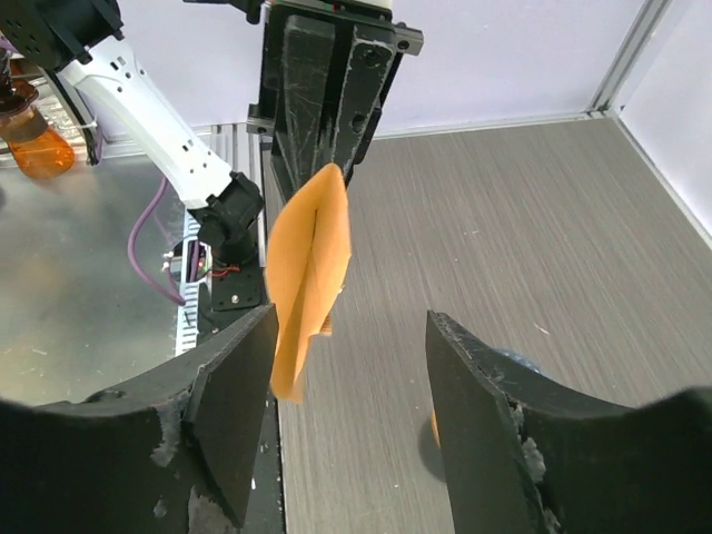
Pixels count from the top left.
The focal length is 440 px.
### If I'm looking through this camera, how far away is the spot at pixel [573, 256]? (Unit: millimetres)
677mm.

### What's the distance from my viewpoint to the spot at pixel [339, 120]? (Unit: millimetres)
221mm.

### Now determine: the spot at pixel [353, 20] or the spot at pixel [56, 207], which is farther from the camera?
The spot at pixel [56, 207].

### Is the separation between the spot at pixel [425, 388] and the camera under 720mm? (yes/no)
Yes.

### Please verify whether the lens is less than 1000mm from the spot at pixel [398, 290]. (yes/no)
Yes.

